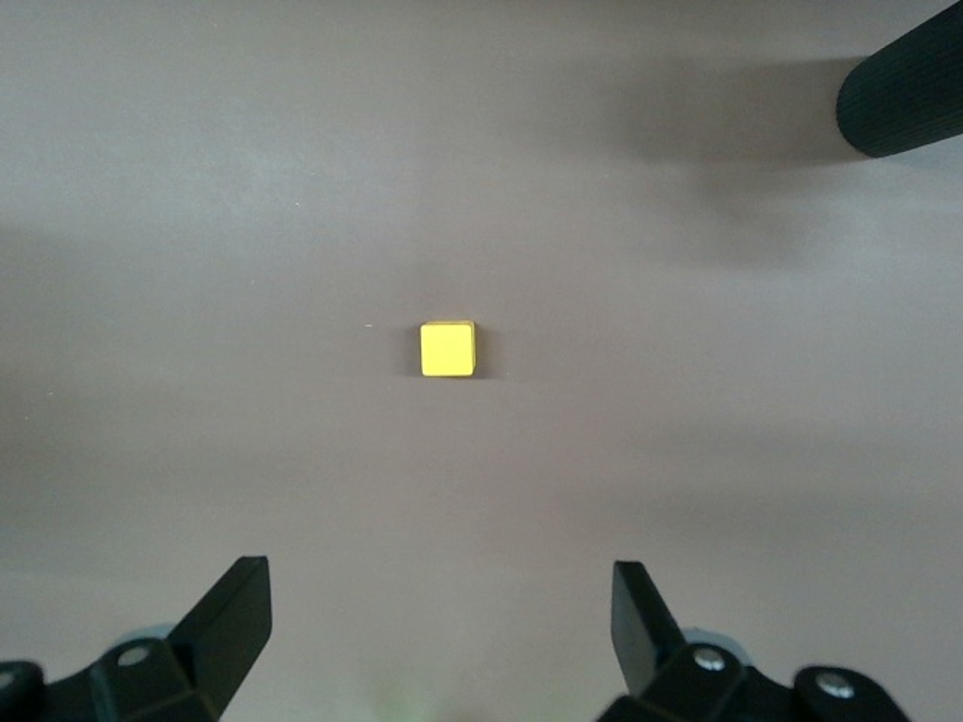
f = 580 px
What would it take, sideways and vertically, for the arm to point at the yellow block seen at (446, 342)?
Left by 23 mm, up by 33 mm.
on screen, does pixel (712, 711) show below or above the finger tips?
Below.
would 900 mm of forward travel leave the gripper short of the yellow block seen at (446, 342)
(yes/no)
No.
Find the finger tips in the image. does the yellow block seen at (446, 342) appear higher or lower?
Higher.
